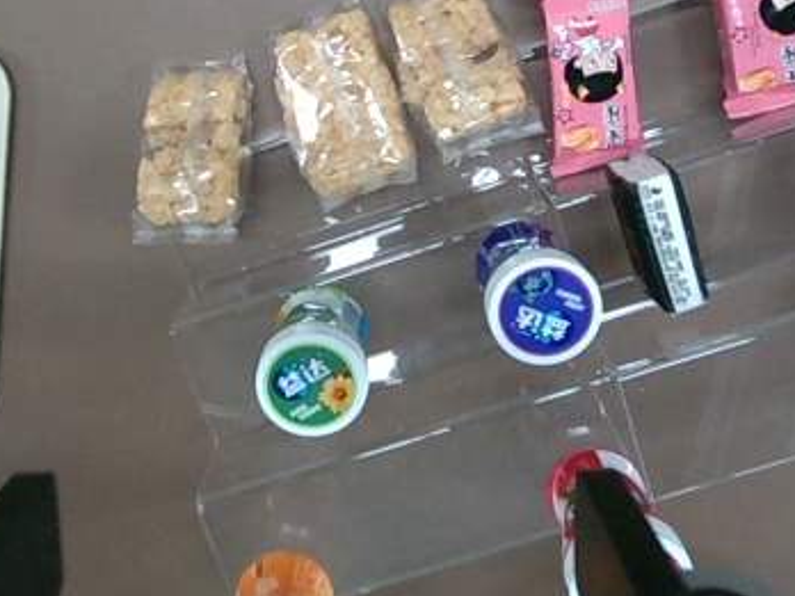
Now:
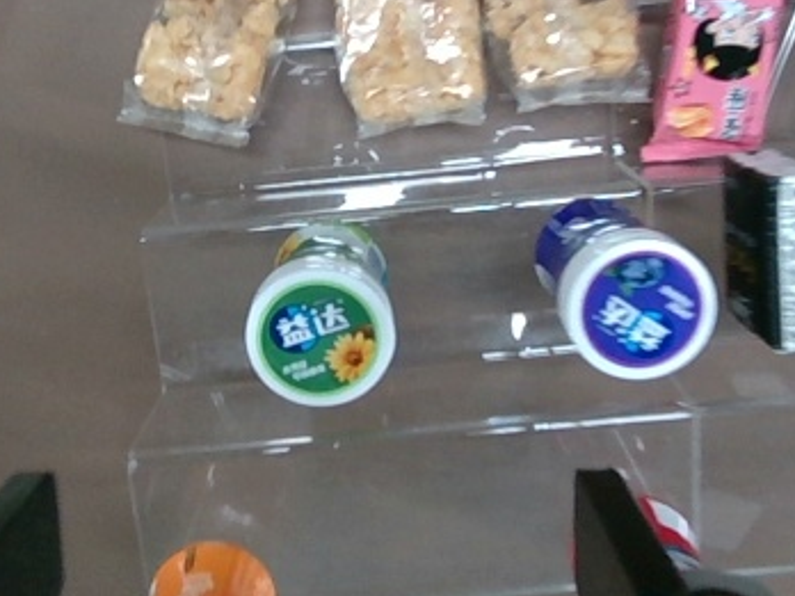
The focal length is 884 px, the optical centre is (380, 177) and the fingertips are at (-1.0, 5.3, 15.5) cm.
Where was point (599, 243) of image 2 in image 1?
[503, 268]
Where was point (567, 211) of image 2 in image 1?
[491, 238]
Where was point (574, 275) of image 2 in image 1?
[490, 296]
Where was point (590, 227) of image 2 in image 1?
[509, 248]
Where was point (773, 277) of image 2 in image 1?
[653, 258]
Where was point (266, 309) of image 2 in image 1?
[267, 372]
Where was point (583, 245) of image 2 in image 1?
[493, 271]
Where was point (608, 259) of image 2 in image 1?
[510, 279]
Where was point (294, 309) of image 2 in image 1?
[287, 368]
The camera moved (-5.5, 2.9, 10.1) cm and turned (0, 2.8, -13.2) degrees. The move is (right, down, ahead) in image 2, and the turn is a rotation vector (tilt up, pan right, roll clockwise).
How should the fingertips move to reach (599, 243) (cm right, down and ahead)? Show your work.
Same point in image 1: (503, 268)
Lens distortion: small
Corrected for the turn = (503, 268) rotated by (0, -2.8, 13.2) degrees = (436, 288)
Parallax in x = 436 - 599 = -163 px
Pixels from centre = 436 - 380 = 56 px
Depth = (focal length * move right - pixels from centre * move ahead) / parallax = (884 * (-5.5) - 56 * 10.1) / (-163) = (-4862 - 565.6) / (-163) = -5427.6 / (-163) = 33.3 cm
Right of the camera = (x - centre x) * depth / focal length = (599 - 380) * 33.3 / 884 = 8.2 cm
Down from the camera = (y - centre y) * depth / focal length = (243 - 177) * 33.3 / 884 = 2.5 cm
Offset = (right, down, depth) - fingertips = (8.2, 2.5, 33.3) - (-1.0, 5.3, 15.5) = (9.2, -2.8, 17.8) cm
Would the fingertips close on that exact spot? no
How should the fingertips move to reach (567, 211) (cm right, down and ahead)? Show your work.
Same point in image 1: (491, 238)
Lens distortion: small
Corrected for the turn = (491, 238) rotated by (0, -2.8, 13.2) degrees = (431, 256)
Parallax in x = 431 - 567 = -136 px
Pixels from centre = 431 - 380 = 51 px
Depth = (focal length * move right - pixels from centre * move ahead) / parallax = (884 * (-5.5) - 51 * 10.1) / (-136) = (-4862 - 515.1) / (-136) = -5377.1 / (-136) = 39.5 cm
Right of the camera = (x - centre x) * depth / focal length = (567 - 380) * 39.5 / 884 = 8.4 cm
Down from the camera = (y - centre y) * depth / focal length = (211 - 177) * 39.5 / 884 = 1.5 cm
Offset = (right, down, depth) - fingertips = (8.4, 1.5, 39.5) - (-1.0, 5.3, 15.5) = (9.4, -3.8, 24.0) cm
Would the fingertips close on that exact spot? no
